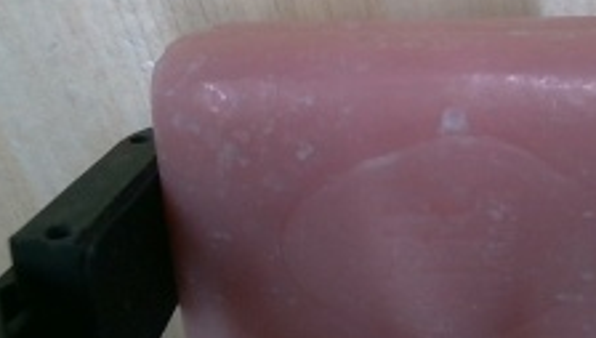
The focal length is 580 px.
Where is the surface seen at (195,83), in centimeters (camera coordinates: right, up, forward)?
(-1.2, 1.1, 7.3)

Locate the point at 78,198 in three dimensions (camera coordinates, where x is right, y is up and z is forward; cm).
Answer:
(-2.7, -0.3, 7.7)

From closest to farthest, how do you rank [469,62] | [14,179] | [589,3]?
[469,62], [589,3], [14,179]

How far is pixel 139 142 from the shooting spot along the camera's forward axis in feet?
0.316

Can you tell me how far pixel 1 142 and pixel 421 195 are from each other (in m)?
0.093

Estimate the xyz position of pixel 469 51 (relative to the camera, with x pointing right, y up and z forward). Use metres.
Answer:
(0.021, 0.014, 0.068)

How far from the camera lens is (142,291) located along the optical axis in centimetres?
8.0

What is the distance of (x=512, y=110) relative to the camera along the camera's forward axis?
0.068m

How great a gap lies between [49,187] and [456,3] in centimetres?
9.3

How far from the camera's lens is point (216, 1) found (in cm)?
11.1

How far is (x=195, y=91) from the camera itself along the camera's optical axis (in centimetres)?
7.3

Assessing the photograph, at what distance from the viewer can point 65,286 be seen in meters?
0.069

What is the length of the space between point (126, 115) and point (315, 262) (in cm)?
6.1

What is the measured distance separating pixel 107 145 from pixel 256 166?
6.1cm

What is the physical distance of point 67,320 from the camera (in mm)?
71

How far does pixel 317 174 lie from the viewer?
74 mm

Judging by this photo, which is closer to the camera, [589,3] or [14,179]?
[589,3]

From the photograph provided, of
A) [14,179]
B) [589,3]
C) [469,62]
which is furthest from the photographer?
[14,179]

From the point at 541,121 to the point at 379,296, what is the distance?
0.107 ft

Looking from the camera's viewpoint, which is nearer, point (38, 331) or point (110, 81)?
point (38, 331)

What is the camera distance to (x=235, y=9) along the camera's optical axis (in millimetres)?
112

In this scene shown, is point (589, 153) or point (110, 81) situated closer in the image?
point (589, 153)

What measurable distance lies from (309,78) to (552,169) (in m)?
0.033
